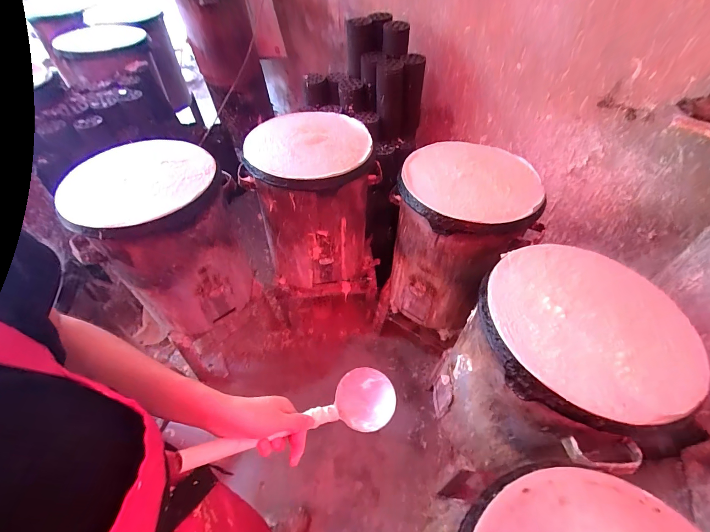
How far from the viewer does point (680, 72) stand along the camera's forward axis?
3.030 ft

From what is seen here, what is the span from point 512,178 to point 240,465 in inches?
50.41

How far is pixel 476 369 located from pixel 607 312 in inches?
10.66

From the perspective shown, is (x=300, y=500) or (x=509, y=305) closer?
(x=509, y=305)

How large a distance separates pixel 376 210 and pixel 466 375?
2.789ft

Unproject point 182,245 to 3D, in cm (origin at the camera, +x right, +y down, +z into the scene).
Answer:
(-45.5, -5.5, 88.2)

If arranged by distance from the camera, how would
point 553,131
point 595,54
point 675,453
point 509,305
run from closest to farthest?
1. point 509,305
2. point 675,453
3. point 595,54
4. point 553,131

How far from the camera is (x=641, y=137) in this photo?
3.432ft

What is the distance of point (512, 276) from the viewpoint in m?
0.693

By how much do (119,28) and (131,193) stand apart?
52.73 inches

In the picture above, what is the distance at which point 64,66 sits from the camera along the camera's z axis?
1.542 m

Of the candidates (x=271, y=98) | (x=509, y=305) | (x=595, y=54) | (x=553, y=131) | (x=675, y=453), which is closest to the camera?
(x=509, y=305)

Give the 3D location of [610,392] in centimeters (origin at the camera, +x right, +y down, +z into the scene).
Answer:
(41.3, 20.4, 53.8)

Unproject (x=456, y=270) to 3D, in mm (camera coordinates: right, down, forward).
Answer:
(292, 13, 958)

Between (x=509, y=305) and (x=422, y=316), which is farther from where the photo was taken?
(x=422, y=316)

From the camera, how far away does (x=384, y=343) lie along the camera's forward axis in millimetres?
1393

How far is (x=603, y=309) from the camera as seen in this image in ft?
2.118

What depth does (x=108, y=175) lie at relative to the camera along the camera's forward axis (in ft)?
2.812

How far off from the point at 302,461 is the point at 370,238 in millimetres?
904

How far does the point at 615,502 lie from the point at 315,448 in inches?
41.28

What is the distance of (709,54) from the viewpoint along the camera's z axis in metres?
0.867

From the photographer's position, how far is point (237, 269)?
44.47 inches

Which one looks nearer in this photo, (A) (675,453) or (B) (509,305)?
(B) (509,305)
